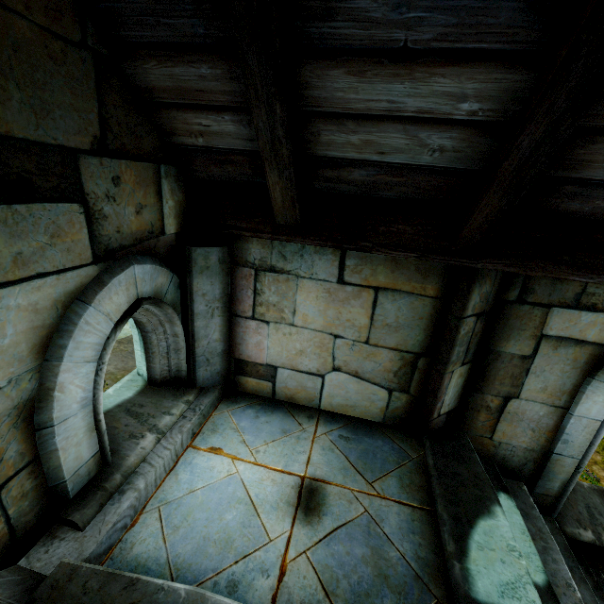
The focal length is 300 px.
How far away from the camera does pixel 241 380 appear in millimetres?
2840

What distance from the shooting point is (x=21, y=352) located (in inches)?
51.4

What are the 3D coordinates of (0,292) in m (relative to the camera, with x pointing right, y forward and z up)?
(-1.19, 1.19, 0.04)

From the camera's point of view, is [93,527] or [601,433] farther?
[601,433]

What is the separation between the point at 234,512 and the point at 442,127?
2406 millimetres

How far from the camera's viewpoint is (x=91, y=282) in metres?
1.59

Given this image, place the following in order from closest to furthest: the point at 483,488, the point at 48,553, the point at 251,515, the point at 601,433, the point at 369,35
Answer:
the point at 369,35
the point at 48,553
the point at 251,515
the point at 483,488
the point at 601,433

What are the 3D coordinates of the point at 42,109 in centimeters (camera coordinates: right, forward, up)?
(-106, 123, 78)

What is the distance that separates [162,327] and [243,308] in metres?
0.64

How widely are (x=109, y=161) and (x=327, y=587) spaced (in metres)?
2.46

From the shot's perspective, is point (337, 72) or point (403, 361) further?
point (403, 361)

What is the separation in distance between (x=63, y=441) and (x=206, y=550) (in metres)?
0.94

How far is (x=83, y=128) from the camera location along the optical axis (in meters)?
1.41

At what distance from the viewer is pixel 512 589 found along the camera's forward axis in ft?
5.11

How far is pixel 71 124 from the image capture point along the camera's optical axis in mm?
1355

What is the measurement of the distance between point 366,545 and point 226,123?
253 centimetres

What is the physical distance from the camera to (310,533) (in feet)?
5.76

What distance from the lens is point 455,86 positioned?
1.28 m

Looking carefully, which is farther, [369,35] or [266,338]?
[266,338]

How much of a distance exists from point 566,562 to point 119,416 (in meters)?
3.68

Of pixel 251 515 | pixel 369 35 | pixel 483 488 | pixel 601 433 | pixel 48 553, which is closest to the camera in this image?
pixel 369 35

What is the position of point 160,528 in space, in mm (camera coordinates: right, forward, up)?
(-800, 1712, -1281)

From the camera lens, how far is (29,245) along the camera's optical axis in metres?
1.27
